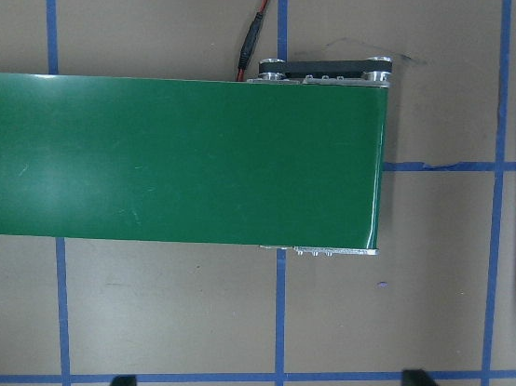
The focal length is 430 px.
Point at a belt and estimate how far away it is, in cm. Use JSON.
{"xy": [158, 157], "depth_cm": 40.4}
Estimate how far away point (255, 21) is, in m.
0.45
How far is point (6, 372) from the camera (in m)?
0.50
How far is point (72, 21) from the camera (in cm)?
45.2
